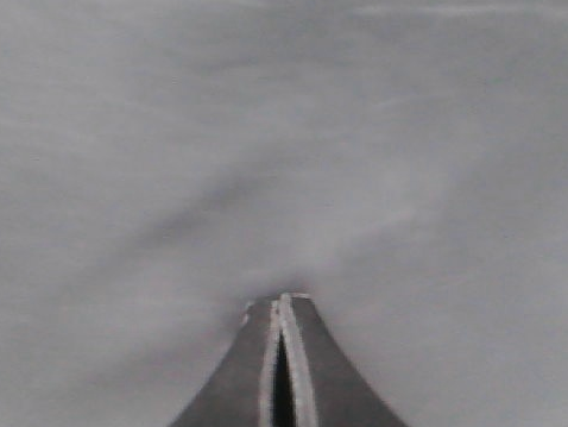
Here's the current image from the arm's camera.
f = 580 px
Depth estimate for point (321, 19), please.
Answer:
10 centimeters
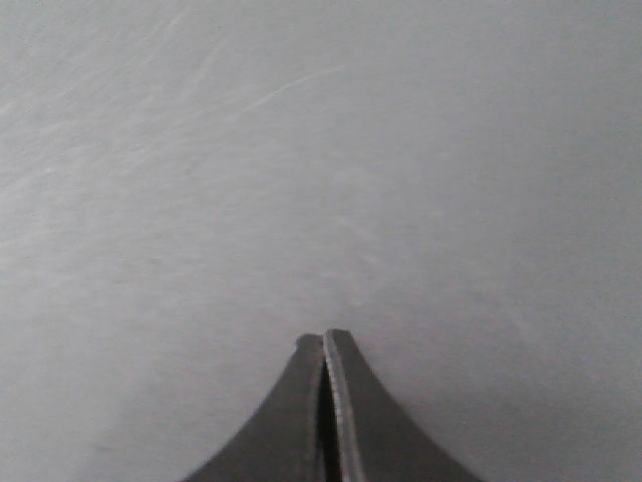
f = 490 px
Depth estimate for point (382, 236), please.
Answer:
12 centimeters
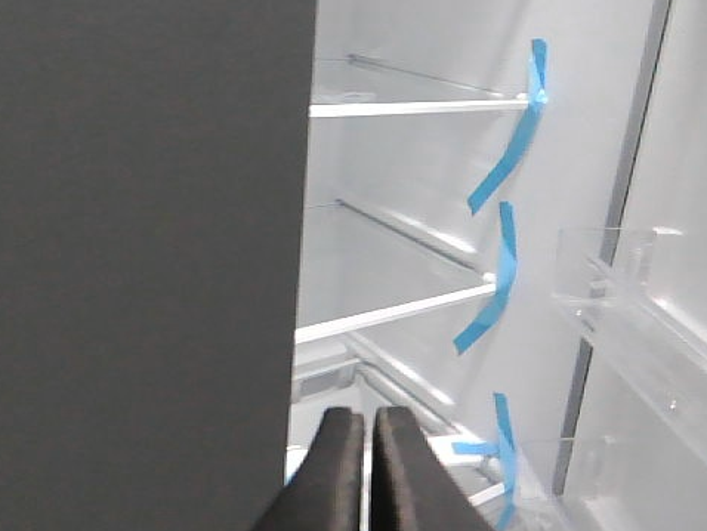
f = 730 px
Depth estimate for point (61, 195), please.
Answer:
36 centimeters
